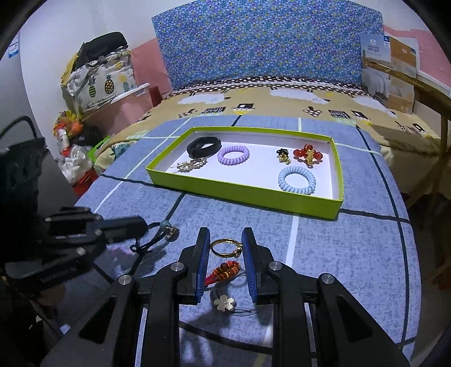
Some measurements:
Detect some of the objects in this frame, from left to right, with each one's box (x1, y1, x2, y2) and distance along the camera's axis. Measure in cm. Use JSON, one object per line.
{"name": "green shallow box", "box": [147, 127, 344, 219], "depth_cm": 24.1}
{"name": "black wristband", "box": [187, 137, 222, 159], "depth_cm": 29.7}
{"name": "purple spiral hair tie", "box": [217, 145, 250, 166], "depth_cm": 27.7}
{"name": "blue spiral hair tie", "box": [278, 166, 316, 195], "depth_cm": 20.4}

